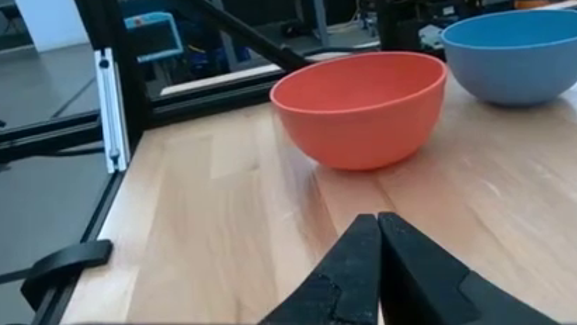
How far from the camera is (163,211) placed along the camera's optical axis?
15.46 inches

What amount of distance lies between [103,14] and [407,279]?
1.733 feet

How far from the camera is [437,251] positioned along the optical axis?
0.265 feet

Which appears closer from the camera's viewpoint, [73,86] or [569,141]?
[569,141]

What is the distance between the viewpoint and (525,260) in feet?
0.824

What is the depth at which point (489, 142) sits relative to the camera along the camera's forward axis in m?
0.378

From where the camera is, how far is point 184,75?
2550 millimetres

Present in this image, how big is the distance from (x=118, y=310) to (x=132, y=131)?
0.304 meters

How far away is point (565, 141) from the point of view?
0.354 m

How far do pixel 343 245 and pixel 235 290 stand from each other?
0.704 feet

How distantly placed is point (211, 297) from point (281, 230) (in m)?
0.072

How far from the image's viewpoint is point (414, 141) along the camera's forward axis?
0.351m

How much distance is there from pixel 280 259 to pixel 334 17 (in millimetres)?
3526

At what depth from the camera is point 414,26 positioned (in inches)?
22.48

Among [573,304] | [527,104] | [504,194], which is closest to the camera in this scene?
[573,304]

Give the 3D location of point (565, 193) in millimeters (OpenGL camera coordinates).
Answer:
(189, -21, -294)

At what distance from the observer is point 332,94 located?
0.444m

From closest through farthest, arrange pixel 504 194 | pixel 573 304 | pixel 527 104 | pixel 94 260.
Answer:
pixel 573 304, pixel 504 194, pixel 94 260, pixel 527 104

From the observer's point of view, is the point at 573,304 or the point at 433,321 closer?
the point at 433,321

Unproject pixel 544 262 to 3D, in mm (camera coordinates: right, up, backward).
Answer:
(145, -57, -247)

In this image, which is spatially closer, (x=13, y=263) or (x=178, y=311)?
(x=178, y=311)

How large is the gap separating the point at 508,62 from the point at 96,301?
14.46 inches

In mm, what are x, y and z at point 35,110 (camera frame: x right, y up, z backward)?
(-1674, 349, -3163)
